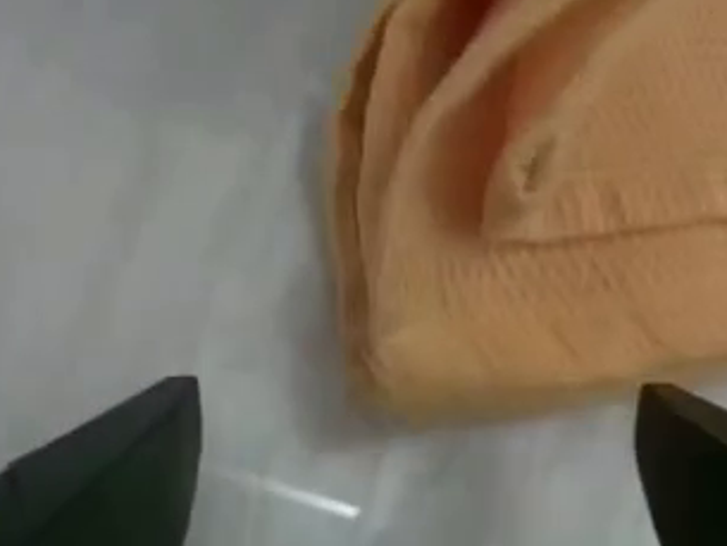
**Roughly how far is the point at column 685, row 103 from the point at column 468, row 320 in the actual scene in meters? Reply in plain English.**
Straight-line distance, the point at column 685, row 103 to the point at column 468, row 320: 0.075 m.

**For this image, determine the depth of the point at column 685, row 103. Measure in meters. Reply in plain English.**
The z-distance from the camera to the point at column 685, row 103 is 0.166 m.

**In this picture, how far from the camera is the point at column 723, row 113 in meters? Reply in plain English.**
As far as I can tell, the point at column 723, row 113 is 0.168 m from the camera.

**For this image, determine the depth of the point at column 468, row 320. Measure in meters. Reply in plain English.**
The point at column 468, row 320 appears at a camera distance of 0.134 m.

**Guess how far the point at column 60, row 456 is from the lens. Measure in meters. Reply in plain English.**
As far as I can tell, the point at column 60, row 456 is 0.077 m from the camera.

**How much distance separates the camera from the point at column 456, row 425 in meters? Reply in plain English.**
Looking through the camera, the point at column 456, row 425 is about 0.134 m away.

**How far from the camera would you say the point at column 327, row 368 is in meters? Reply in plain English.**
The camera sees the point at column 327, row 368 at a depth of 0.131 m.

**Depth reading at the point at column 1, row 504 in meters? Reply in plain English.**
From the viewpoint of this photo, the point at column 1, row 504 is 0.067 m away.

